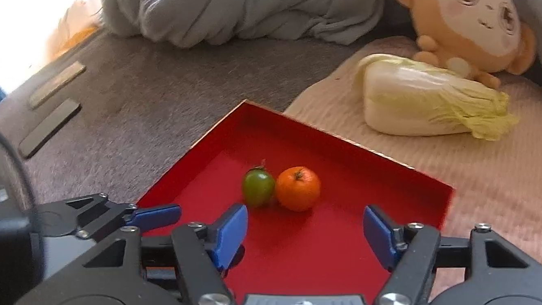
In reality, the orange fruit at (297,186) is 1.6 inches wide.
Between the orange fruit at (297,186) and the tan monkey plush at (469,29), the greater distance from the camera belongs to the tan monkey plush.
